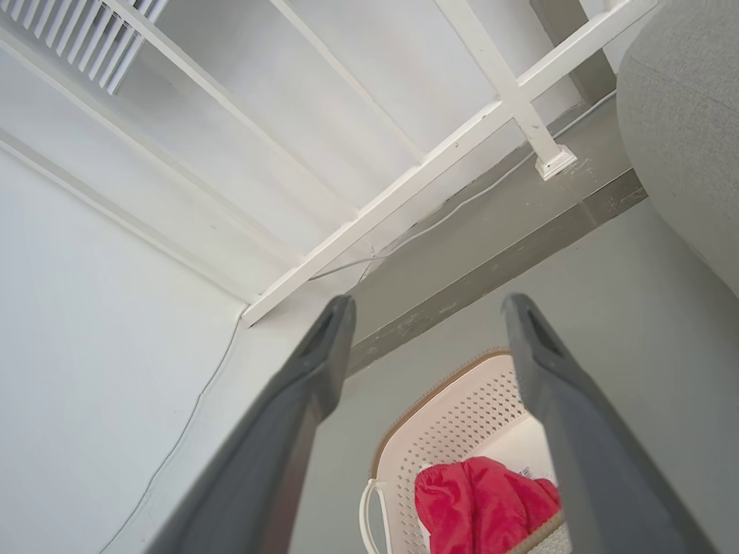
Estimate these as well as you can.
Input: Work out how far the red cloth located at <481, 504> is from the camera's viewpoint.
Output: 0.421 m.
Input: Between the basket located at <463, 422> and the red cloth located at <481, 504>, what's the distance?
Output: 0.131 m.
Input: how far apart the spot at <358, 395> and the spot at <692, 392>
Output: 0.671 m.
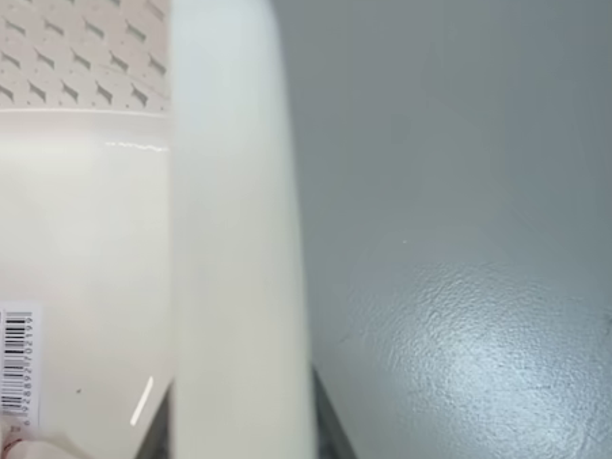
Input: Work out how far the barcode sticker located at <2, 359> is from the camera's viewpoint.
Output: 0.209 m.
Input: Between the barcode sticker located at <2, 359> and the spot at <22, 46>, what's the distance?
Output: 0.101 m.
Input: how far apart the spot at <557, 14> and the spot at <528, 162>
Output: 0.048 m.
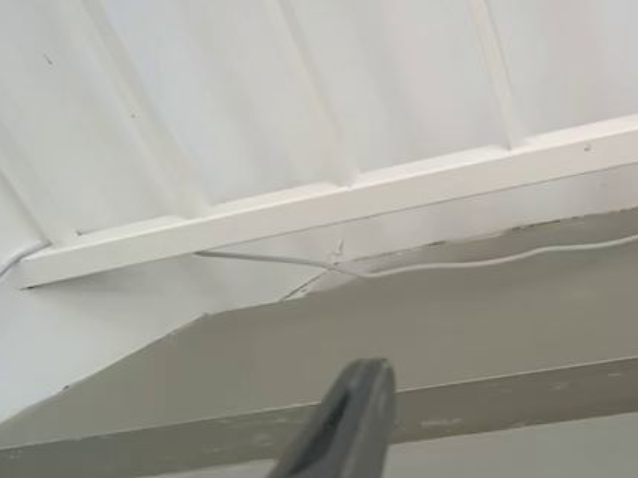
Input: Work out how far the spot at <262, 293> is from the camera's viewpoint.
Output: 1.154 m.
Input: Between the spot at <608, 233> and the spot at <333, 127>, what's the distance?
Output: 0.380 m.
Input: how far apart the spot at <262, 293> and the spot at <299, 9>
Output: 0.405 m.
